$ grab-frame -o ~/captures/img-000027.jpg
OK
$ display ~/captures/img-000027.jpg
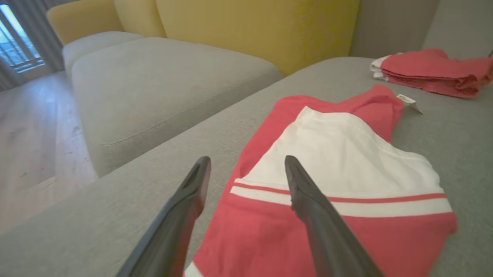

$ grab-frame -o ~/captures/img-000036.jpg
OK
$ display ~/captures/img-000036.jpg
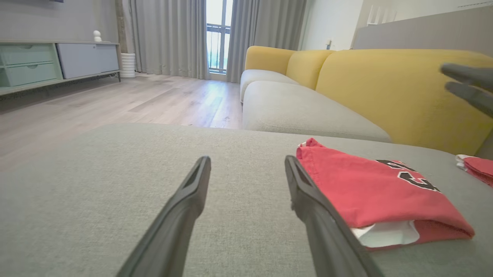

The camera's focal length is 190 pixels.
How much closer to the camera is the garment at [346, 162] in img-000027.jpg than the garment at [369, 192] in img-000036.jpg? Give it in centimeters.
8.5
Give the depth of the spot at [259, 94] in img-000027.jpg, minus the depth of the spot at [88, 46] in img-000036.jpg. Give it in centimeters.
-155.8
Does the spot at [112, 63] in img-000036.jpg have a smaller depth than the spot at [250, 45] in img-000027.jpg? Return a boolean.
False
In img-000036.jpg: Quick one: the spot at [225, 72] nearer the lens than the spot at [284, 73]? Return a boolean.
False
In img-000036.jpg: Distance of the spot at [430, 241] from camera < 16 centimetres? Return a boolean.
False
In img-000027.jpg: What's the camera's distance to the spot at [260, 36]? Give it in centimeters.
62.4
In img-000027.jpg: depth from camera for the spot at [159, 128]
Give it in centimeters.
39.2
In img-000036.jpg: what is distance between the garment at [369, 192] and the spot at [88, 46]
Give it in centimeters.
271.9
